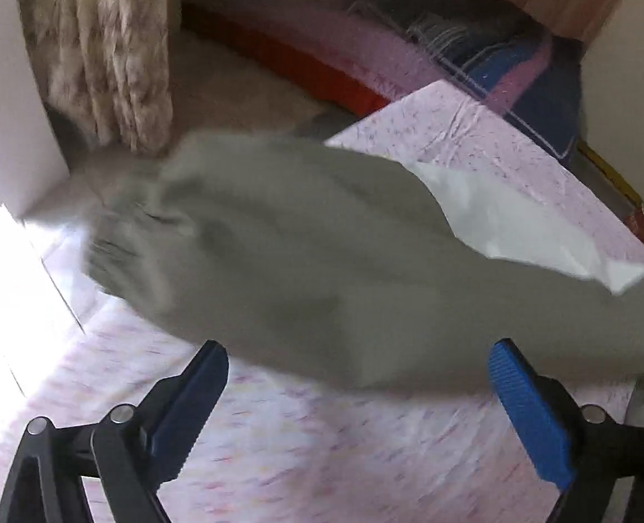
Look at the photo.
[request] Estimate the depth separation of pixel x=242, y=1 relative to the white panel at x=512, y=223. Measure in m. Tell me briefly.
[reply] 0.935m.
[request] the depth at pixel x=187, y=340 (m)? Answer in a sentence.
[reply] I'd estimate 0.156m.
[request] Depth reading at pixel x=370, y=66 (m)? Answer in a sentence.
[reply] It's 1.085m away.
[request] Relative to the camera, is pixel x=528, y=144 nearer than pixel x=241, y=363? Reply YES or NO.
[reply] NO.
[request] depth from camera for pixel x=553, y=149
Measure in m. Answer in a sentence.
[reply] It's about 0.837m away.
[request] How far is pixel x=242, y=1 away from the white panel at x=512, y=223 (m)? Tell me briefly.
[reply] approx 1.550m
